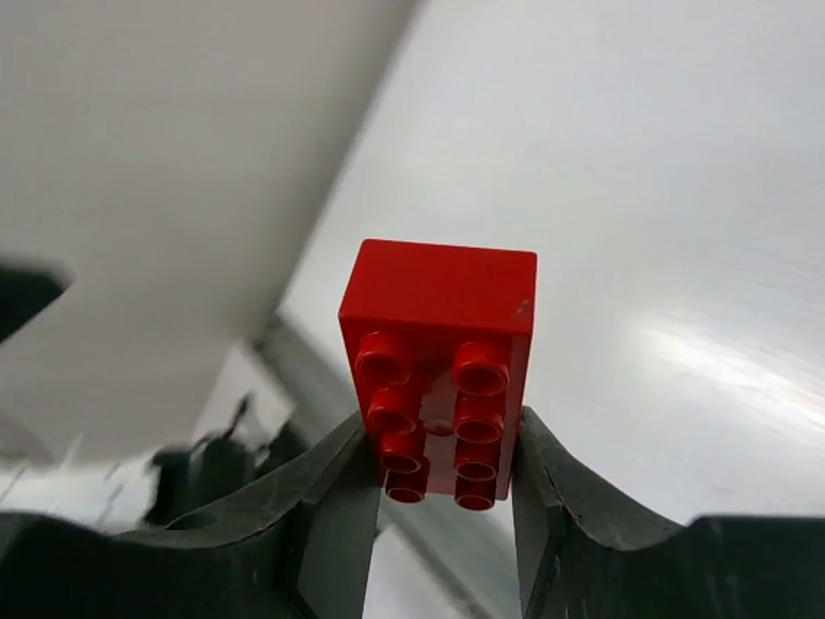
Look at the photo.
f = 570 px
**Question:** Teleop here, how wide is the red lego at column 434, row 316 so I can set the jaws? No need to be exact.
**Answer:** 0.03 m

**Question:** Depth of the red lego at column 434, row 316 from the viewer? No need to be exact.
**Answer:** 0.09 m

